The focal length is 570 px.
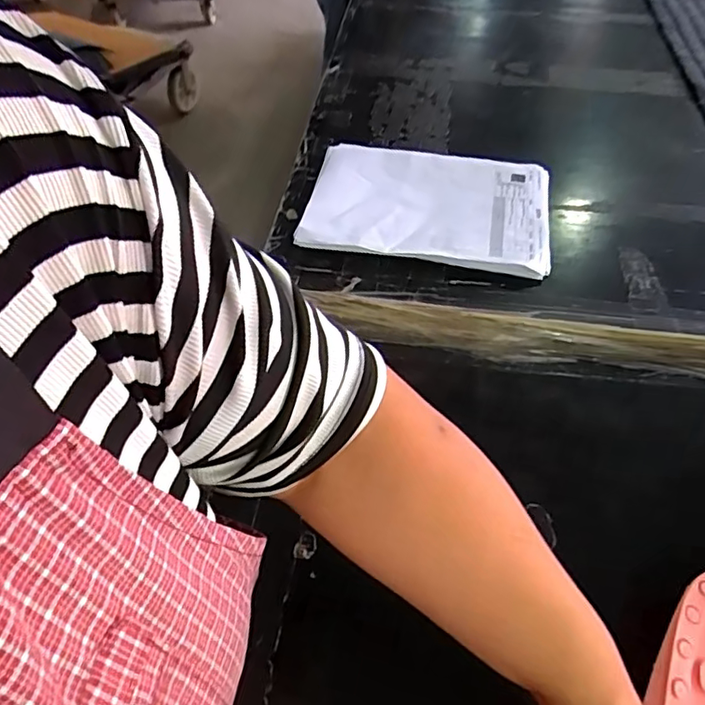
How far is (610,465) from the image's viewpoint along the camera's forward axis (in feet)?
1.704

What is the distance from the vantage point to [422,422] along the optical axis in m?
0.314

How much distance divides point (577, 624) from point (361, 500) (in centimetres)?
13.7

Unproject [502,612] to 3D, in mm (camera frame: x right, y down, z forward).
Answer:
(82, 142, 309)

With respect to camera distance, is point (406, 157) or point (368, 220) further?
point (406, 157)

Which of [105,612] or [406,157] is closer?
[105,612]

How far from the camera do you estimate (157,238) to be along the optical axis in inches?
7.79

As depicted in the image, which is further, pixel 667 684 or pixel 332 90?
pixel 332 90

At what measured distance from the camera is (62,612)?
0.553 feet

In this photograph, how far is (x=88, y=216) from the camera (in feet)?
0.581

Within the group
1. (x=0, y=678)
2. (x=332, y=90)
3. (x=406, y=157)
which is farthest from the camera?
(x=332, y=90)

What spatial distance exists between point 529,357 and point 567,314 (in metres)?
0.068

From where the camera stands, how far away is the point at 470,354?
23.65 inches

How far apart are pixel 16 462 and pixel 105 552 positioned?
43mm

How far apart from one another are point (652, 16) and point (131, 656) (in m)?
1.284

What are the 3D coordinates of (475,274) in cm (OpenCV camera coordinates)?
(14.2, -9.0, 65.2)

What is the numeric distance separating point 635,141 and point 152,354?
32.81 inches

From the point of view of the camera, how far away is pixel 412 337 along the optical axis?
61.8 centimetres

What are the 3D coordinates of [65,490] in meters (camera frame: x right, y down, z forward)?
(-0.087, 0.042, 0.171)

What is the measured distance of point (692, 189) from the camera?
2.390ft

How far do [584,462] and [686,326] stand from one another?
20.8 cm

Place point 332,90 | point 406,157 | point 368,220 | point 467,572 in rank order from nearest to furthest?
point 467,572 < point 368,220 < point 406,157 < point 332,90

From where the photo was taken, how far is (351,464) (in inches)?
11.90
